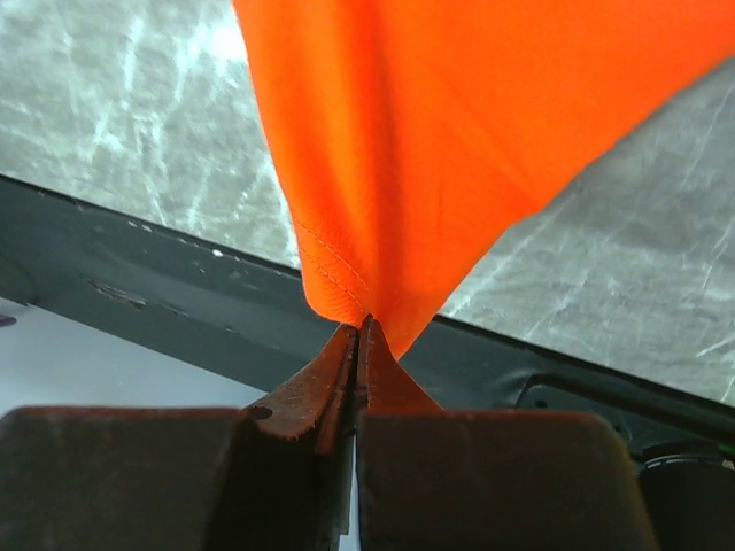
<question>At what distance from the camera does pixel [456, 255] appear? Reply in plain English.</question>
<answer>About 213 millimeters from the camera.</answer>
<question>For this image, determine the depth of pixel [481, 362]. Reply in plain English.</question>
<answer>Maybe 258 millimeters.</answer>
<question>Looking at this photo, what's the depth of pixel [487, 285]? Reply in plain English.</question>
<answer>I'd say 229 millimeters.</answer>
